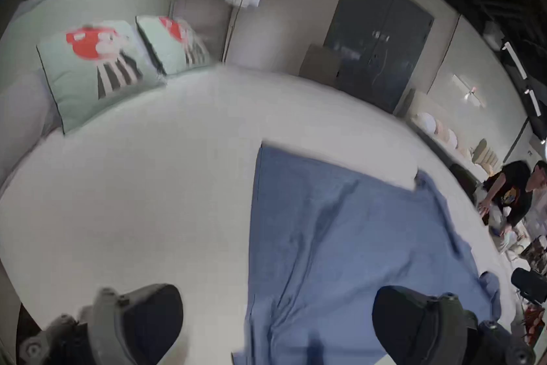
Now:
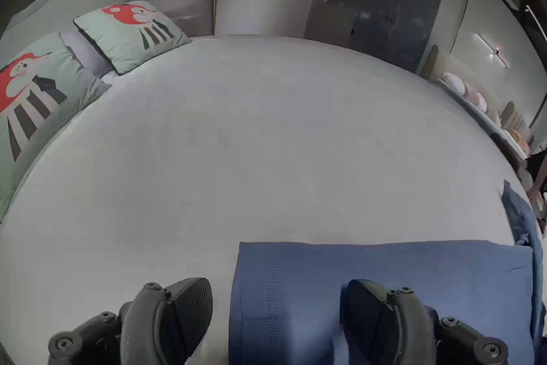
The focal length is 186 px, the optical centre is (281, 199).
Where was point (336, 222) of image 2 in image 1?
[295, 149]
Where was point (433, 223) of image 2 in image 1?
[339, 160]
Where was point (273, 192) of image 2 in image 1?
[274, 139]
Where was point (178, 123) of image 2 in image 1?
[232, 115]
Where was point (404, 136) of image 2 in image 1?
[337, 136]
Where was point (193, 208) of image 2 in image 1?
[246, 137]
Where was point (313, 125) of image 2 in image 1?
[291, 126]
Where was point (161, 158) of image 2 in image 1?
[229, 124]
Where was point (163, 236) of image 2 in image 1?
[236, 141]
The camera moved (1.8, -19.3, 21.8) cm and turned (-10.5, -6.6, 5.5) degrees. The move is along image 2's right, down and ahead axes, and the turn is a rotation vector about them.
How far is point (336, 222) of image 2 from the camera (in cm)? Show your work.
In image 1: (295, 149)
Lens distortion: small
Without the rotation = (295, 149) rotated by (10.5, 6.6, -5.5) degrees = (312, 107)
Disparity in y = 107 - 222 = -115 px
Pixels from centre = 107 - 199 = -92 px
Depth = (focal length · move down - pixels from centre · move ahead) / disparity = (186 · (-19.3) - (-92) · 21.8) / (-115) = (-3589.8 - (-2005.6)) / (-115) = -1584.2 / (-115) = 13.8 cm
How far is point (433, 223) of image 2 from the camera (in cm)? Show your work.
In image 1: (339, 160)
Lens distortion: too large to triangulate
Depth ≈ 13.7 cm
